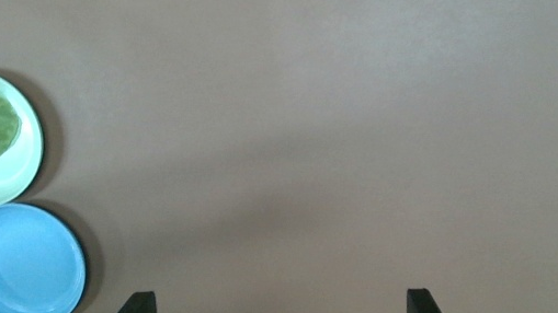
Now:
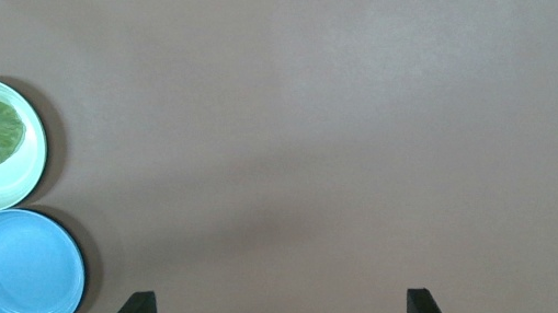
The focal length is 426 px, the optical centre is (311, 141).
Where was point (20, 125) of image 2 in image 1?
[15, 118]
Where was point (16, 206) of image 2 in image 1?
[15, 200]
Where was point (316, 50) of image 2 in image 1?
[316, 37]
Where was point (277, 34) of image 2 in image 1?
[276, 20]
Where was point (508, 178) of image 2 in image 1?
[515, 167]
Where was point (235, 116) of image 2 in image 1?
[234, 106]
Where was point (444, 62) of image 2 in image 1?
[449, 47]
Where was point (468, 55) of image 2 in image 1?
[474, 39]
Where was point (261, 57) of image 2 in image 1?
[260, 44]
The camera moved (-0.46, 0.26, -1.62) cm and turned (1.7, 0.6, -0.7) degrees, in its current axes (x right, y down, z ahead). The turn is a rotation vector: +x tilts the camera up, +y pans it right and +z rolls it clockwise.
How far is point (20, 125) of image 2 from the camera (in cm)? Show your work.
In image 1: (15, 118)
Lens distortion: small
Without the rotation = (15, 118) rotated by (-1.7, -0.6, 0.7) degrees = (9, 127)
Parallax in x = 9 - 20 = -11 px
Pixels from centre = 9 - 311 = -302 px
Depth = (focal length × move right - pixels from centre × move ahead) / parallax = (426 × (-0.46) - (-302) × (-1.62)) / (-11) = (-195.96 - 489.24) / (-11) = -685.2 / (-11) = 62.3 cm
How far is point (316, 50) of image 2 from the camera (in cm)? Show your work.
In image 1: (316, 37)
Lens distortion: small
Without the rotation = (316, 37) rotated by (-1.7, -0.6, 0.7) degrees = (313, 50)
Parallax in x = 313 - 316 = -3 px, too small to triangulate
Estimated depth ≈ 60.0 cm
